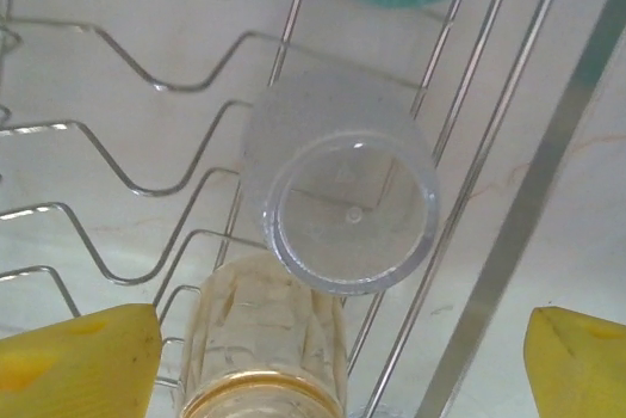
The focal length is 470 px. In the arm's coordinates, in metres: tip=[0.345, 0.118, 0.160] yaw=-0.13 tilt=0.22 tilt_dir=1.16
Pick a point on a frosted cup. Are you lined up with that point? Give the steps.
Frosted cup: pixel (340, 174)
Where the gripper would land: (333, 241)
Offset right in the picture ~ 0.002 m
Offset up in the picture ~ 0.020 m
Picture right, in the arm's axes = (cos(yaw), sin(yaw)) = (cos(-0.13), sin(-0.13)) = (0.992, -0.130)
Picture up, in the arm's axes = (-sin(yaw), cos(yaw)) = (0.130, 0.992)
Move = offset right * picture right + offset up * picture up = 0.002 * (0.992, -0.130) + 0.020 * (0.130, 0.992) = (0.005, 0.020) m
New position = tip + move = (0.345, 0.118) + (0.005, 0.020) = (0.350, 0.138) m
Distance to move = sqrt(0.005**2 + 0.020**2) = 0.021 m
Lined up (within 0.02 m)? 0.021 >= 0.02, so no
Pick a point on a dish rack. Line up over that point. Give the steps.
Dish rack: pixel (165, 282)
Where the gripper would land: (333, 241)
Offset right in the picture ~ -0.084 m
Offset up in the picture ~ -0.069 m
Picture right, in the arm's axes = (cos(yaw), sin(yaw)) = (cos(-0.13), sin(-0.13)) = (0.992, -0.130)
Picture up, in the arm's axes = (-sin(yaw), cos(yaw)) = (0.130, 0.992)
Move = offset right * picture right + offset up * picture up = -0.084 * (0.992, -0.130) + (-0.069) * (0.130, 0.992) = (-0.092, -0.058) m
New position = tip + move = (0.345, 0.118) + (-0.092, -0.058) = (0.253, 0.060) m
Distance to move = sqrt((-0.092)**2 + (-0.058)**2) = 0.109 m
Lined up before the move (within 0.02 m)? 0.109 >= 0.02, so no
